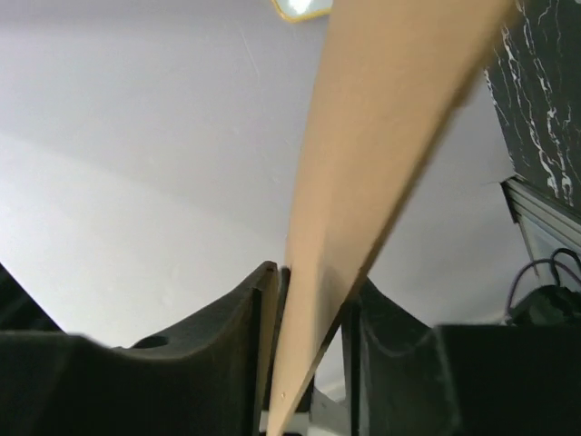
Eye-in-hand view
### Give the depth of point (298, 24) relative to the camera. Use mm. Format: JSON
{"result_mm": 628}

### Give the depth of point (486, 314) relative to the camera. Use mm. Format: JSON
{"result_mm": 838}

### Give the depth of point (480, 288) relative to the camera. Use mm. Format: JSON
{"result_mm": 812}

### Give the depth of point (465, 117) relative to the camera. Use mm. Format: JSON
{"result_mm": 674}

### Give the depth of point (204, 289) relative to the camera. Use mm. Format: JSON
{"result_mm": 829}

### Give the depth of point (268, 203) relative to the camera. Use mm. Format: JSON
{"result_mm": 751}

